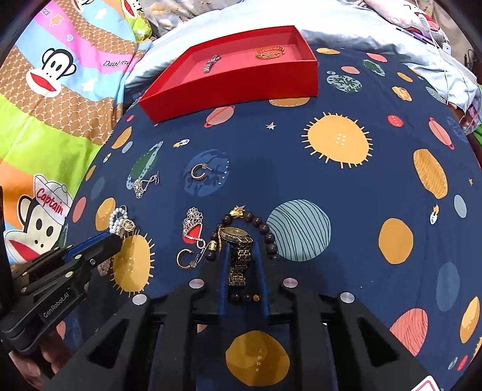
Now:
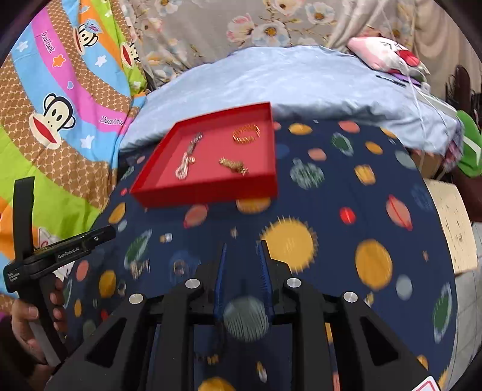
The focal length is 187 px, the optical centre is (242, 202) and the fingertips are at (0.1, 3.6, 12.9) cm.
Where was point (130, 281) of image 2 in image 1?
[133, 200]
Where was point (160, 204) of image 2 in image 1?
[174, 112]
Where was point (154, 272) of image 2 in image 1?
[165, 184]
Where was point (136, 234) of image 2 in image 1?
[144, 151]
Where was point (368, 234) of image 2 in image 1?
[420, 144]
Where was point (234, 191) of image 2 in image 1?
[267, 84]
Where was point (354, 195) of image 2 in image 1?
[396, 107]
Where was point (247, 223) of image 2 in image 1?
[285, 116]
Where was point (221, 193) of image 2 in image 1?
[252, 88]
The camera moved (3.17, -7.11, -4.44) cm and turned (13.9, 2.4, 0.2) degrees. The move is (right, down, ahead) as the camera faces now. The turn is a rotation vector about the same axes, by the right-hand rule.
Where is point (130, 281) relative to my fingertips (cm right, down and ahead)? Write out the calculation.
In image 1: (133, 200)
Lens distortion: too large to triangulate
Estimated depth ≈ 22.4 cm
Right of the camera ≈ -16.5 cm
Down from the camera ≈ 11.7 cm
Offset = (right, down, depth) - fingertips = (-16.5, 11.7, 22.4) - (0.1, 3.6, 12.9) = (-16.6, 8.1, 9.5) cm
Would closing now pinch that exact spot? no
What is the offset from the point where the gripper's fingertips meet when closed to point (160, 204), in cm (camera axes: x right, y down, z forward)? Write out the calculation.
In image 1: (174, 112)
Lens distortion: too large to triangulate
Estimated depth ≈ 29.4 cm
Right of the camera ≈ -13.8 cm
Down from the camera ≈ 0.3 cm
Offset = (right, down, depth) - fingertips = (-13.8, 0.3, 29.4) - (0.1, 3.6, 12.9) = (-13.9, -3.3, 16.5) cm
Would closing now pinch that exact spot? no
